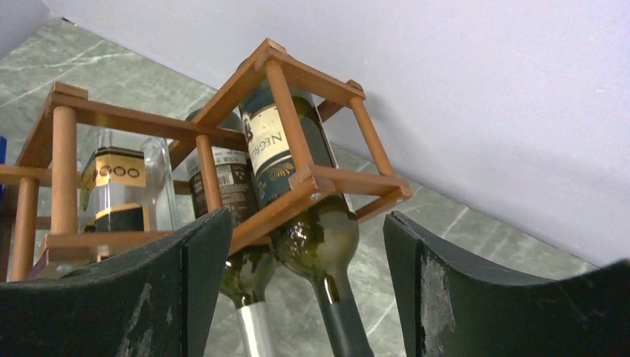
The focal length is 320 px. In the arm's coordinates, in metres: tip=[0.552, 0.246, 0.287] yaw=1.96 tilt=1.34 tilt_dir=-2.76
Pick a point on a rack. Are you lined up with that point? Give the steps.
Rack: pixel (68, 247)
Going straight down, the gripper lands at: (309, 267)
Error right in the image ≈ -0.140 m
Error up in the image ≈ -0.004 m
Image right, in the arm's axes = (cos(yaw), sin(yaw)) = (cos(1.96), sin(1.96)) = (-0.379, 0.925)
Image up, in the arm's axes = (-sin(yaw), cos(yaw)) = (-0.925, -0.379)
Move = error right × image right + error up × image up = -0.140 × (-0.379, 0.925) + (-0.004) × (-0.925, -0.379) = (0.057, -0.128) m
Goal = tip + move = (0.552, 0.246) + (0.057, -0.128) = (0.609, 0.118) m
Distance to move = √(0.057² + (-0.128)²) = 0.140 m
Lined up (within 0.02 m)? 0.140 ≥ 0.02, so no
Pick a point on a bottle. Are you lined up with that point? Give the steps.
Bottle: pixel (316, 239)
Going straight down, the gripper lands at: (309, 267)
Error right in the image ≈ 0.005 m
Error up in the image ≈ 0.018 m
Image right, in the arm's axes = (cos(yaw), sin(yaw)) = (cos(1.96), sin(1.96)) = (-0.379, 0.925)
Image up, in the arm's axes = (-sin(yaw), cos(yaw)) = (-0.925, -0.379)
Move = error right × image right + error up × image up = 0.005 × (-0.379, 0.925) + 0.018 × (-0.925, -0.379) = (-0.019, -0.002) m
Goal = tip + move = (0.552, 0.246) + (-0.019, -0.002) = (0.533, 0.244) m
Distance to move = √((-0.019)² + (-0.002)²) = 0.019 m
Lined up (within 0.02 m)? 0.019 < 0.02, so yes
